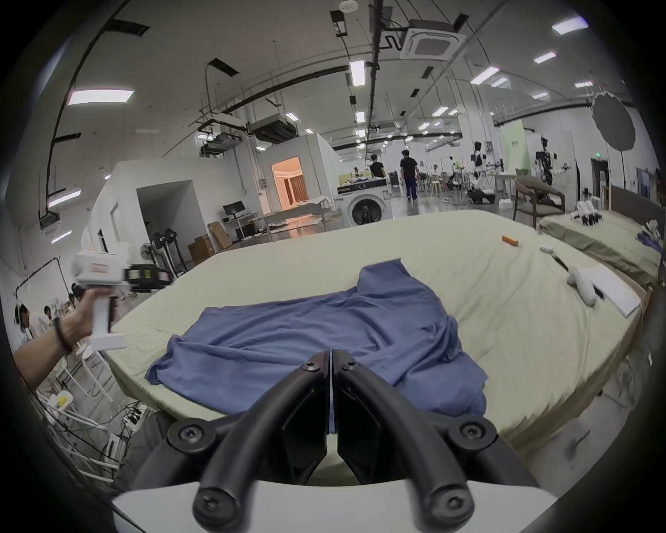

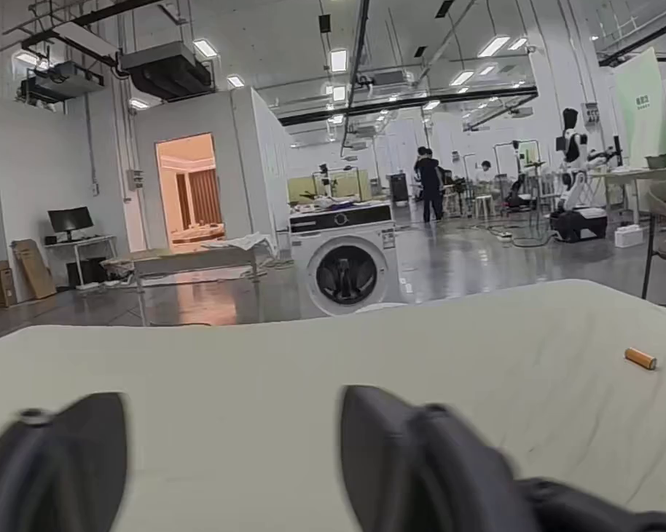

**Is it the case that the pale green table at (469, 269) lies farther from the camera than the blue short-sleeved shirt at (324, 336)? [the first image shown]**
Yes

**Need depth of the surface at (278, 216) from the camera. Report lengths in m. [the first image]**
2.328

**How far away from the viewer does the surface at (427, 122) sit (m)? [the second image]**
8.387

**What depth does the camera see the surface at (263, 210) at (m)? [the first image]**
6.695

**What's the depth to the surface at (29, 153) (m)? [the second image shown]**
4.977

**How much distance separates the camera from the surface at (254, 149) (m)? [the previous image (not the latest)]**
6.161

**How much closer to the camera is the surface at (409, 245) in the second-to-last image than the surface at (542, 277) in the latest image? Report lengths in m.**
2.819

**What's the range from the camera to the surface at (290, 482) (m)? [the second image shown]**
0.520

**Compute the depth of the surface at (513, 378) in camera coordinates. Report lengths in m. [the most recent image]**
0.724

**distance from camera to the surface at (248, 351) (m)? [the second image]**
1.040

